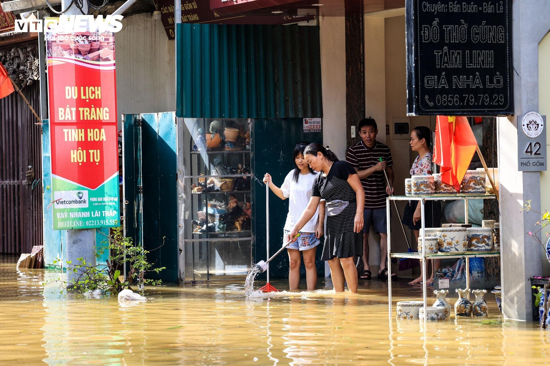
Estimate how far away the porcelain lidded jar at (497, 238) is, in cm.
1403.1
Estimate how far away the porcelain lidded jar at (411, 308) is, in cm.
1396.1
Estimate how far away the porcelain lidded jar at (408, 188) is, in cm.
1387.5
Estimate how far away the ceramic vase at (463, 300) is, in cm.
1405.5
